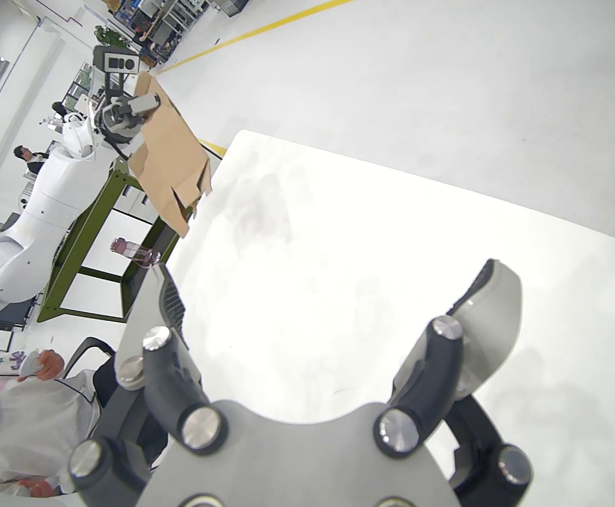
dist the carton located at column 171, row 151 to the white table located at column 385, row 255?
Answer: 0.360 m
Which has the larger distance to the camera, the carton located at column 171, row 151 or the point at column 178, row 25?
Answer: the point at column 178, row 25
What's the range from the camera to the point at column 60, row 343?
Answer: 2.838 m
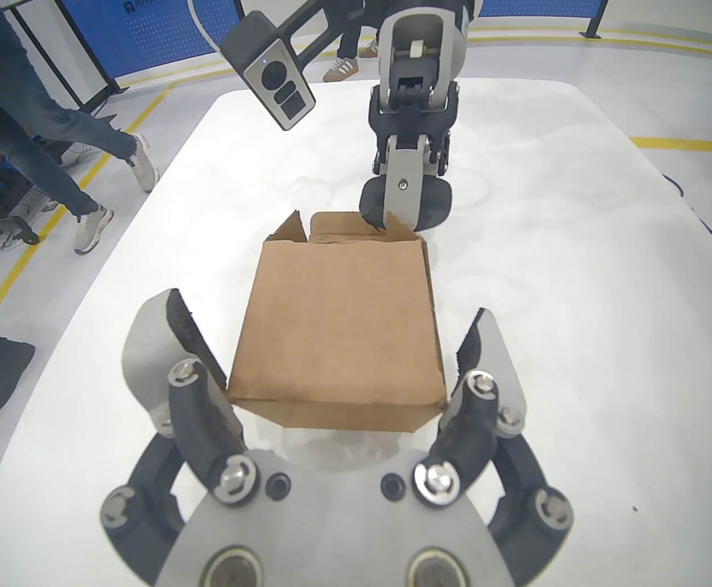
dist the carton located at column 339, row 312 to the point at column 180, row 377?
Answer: 0.060 m
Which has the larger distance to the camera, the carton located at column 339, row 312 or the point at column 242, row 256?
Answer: the point at column 242, row 256
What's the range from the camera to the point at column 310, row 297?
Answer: 0.114 m
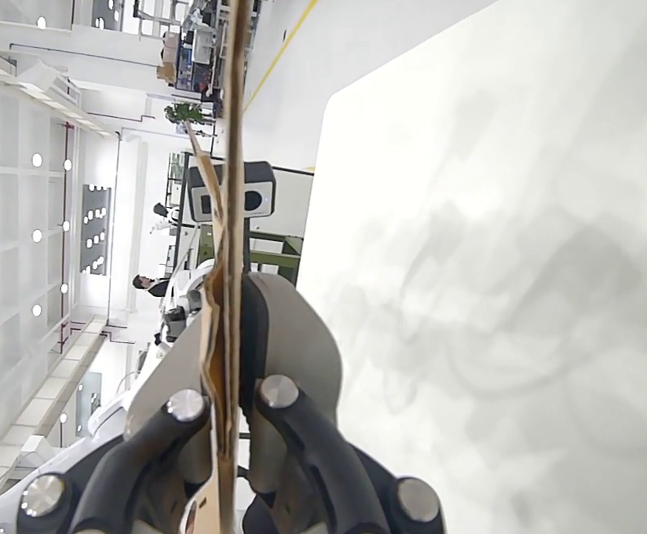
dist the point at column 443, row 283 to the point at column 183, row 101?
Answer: 6.257 m
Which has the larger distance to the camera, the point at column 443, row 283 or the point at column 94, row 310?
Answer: the point at column 94, row 310
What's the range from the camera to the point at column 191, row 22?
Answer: 4.923 m
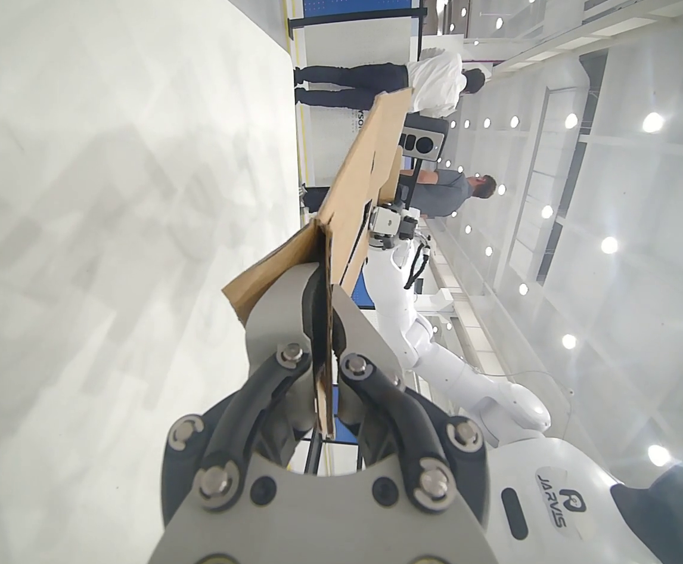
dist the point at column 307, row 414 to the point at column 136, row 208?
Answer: 0.197 m
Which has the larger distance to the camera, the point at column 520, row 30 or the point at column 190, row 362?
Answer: the point at column 520, row 30
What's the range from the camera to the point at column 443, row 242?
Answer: 6.606 m
